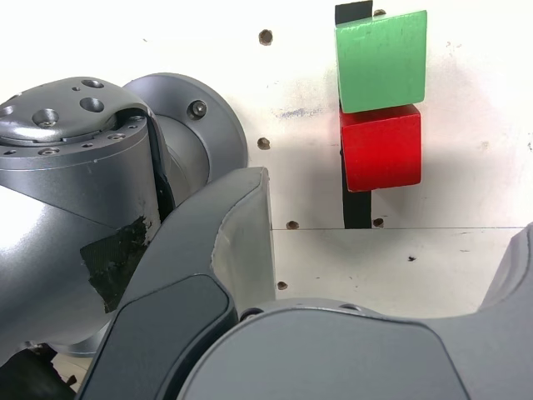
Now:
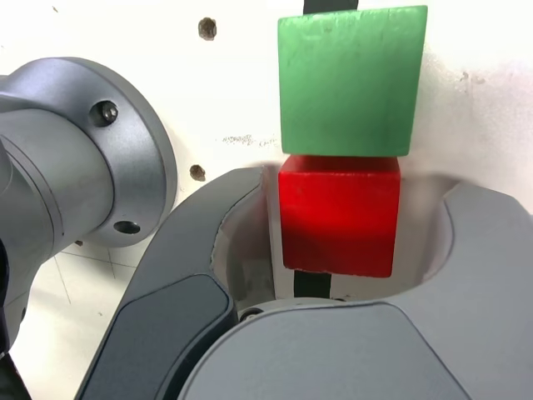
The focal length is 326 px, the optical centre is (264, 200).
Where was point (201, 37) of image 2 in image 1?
[261, 44]
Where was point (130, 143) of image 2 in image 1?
[217, 130]
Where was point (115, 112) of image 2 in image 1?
[203, 108]
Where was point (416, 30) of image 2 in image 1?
[422, 25]
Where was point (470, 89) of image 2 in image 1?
[453, 52]
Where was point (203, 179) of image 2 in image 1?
[268, 147]
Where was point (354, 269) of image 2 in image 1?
[397, 181]
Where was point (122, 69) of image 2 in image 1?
[199, 76]
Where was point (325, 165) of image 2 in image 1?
[370, 117]
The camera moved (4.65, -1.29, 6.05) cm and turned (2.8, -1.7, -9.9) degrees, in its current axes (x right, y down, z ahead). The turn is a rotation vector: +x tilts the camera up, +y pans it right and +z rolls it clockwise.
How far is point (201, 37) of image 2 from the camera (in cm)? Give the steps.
Match in image 1: (261, 44)
Lens distortion: small
Corrected for the turn = (261, 44) rotated by (-2.8, 1.7, 9.9) degrees = (296, 65)
Parallax in x = 296 − 201 = 95 px
Pixels from centre = 296 − 264 = 32 px
Depth = (focal length × move right − pixels from centre × move ahead) / parallax = (326 × 4.65 − 32 × 6.05) / 95 = (1515.9 − 193.6) / 95 = 1322.3 / 95 = 13.9 cm
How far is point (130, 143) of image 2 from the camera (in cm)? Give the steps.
Match in image 1: (217, 130)
Lens distortion: small
Corrected for the turn = (217, 130) rotated by (-2.8, 1.7, 9.9) degrees = (238, 141)
Parallax in x = 238 − 130 = 108 px
Pixels from centre = 238 − 264 = -26 px
Depth = (focal length × move right − pixels from centre × move ahead) / parallax = (326 × 4.65 − (-26) × 6.05) / 108 = (1515.9 − (-157.3)) / 108 = 1673.2 / 108 = 15.5 cm
